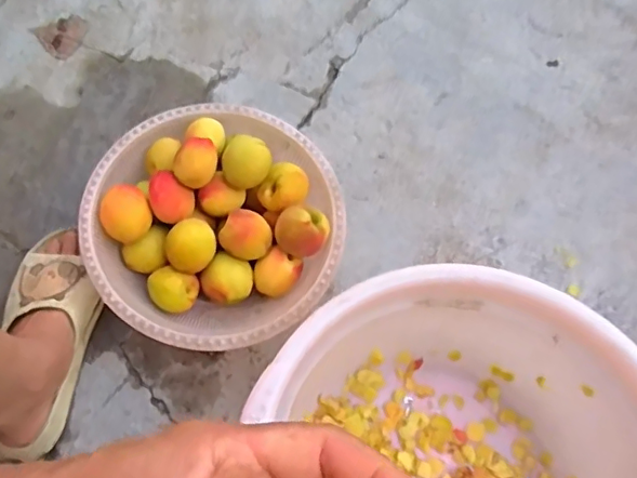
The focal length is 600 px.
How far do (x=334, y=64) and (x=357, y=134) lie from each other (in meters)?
0.109

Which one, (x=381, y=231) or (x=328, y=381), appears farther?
(x=381, y=231)

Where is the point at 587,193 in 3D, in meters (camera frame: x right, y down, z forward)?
(0.313, -0.056, 0.789)

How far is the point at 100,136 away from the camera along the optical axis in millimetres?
736

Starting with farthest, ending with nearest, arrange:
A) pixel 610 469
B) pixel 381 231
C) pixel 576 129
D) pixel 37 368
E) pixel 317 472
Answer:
pixel 576 129
pixel 381 231
pixel 610 469
pixel 37 368
pixel 317 472

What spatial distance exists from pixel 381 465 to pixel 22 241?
60.0cm

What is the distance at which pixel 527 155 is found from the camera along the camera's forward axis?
796 mm

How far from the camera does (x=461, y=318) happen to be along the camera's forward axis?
2.092 feet

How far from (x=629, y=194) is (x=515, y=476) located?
0.368 meters

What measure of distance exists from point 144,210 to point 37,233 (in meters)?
0.162

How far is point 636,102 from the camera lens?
845 mm

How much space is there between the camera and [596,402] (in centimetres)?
61.4

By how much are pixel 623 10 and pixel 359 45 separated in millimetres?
364

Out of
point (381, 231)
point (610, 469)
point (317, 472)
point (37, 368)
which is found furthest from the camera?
point (381, 231)

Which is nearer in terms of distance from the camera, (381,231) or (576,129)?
(381,231)

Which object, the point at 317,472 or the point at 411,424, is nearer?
the point at 317,472

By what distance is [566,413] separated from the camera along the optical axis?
64.6 centimetres

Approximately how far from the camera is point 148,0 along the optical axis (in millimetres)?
823

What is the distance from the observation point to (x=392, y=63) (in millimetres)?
826

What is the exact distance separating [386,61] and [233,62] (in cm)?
20.4

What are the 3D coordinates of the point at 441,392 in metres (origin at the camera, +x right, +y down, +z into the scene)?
(0.126, 0.162, 0.681)

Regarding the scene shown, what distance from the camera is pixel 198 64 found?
2.598ft

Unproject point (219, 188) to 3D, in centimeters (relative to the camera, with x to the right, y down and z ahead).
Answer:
(-10.8, -5.4, 63.9)
